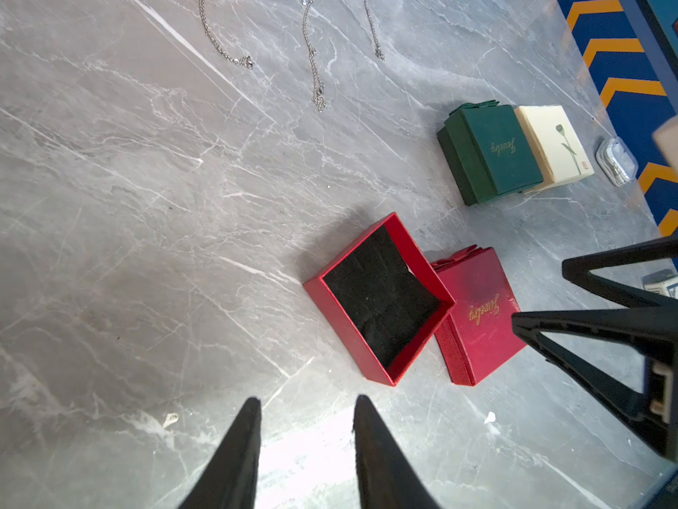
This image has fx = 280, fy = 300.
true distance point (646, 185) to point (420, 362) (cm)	61.1
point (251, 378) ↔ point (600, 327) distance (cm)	18.9
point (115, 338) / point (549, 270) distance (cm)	41.2
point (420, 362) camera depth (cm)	23.9
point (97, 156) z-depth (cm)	16.2
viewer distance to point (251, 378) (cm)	17.6
